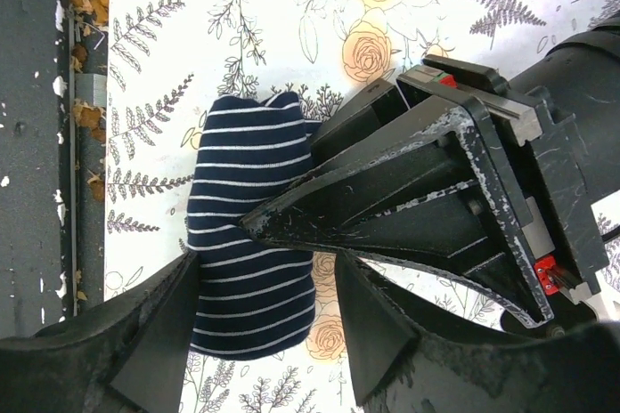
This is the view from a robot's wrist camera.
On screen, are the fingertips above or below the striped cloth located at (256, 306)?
above
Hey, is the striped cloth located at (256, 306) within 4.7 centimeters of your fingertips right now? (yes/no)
yes
